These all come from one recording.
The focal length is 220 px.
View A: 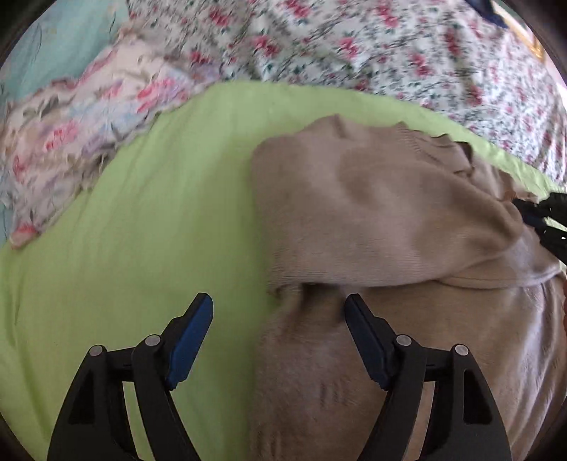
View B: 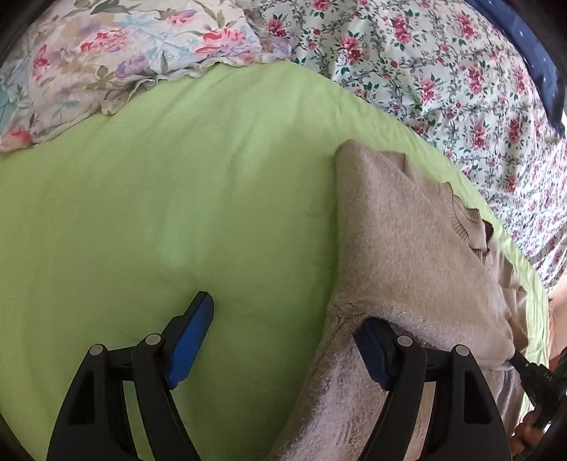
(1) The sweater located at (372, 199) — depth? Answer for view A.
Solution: 14.6 cm.
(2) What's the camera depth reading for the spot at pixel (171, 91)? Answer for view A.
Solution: 28.0 cm.
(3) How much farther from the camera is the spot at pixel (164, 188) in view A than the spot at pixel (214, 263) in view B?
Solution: 8.0 cm.
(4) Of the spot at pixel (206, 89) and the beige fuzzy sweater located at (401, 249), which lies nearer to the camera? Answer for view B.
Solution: The beige fuzzy sweater located at (401, 249).
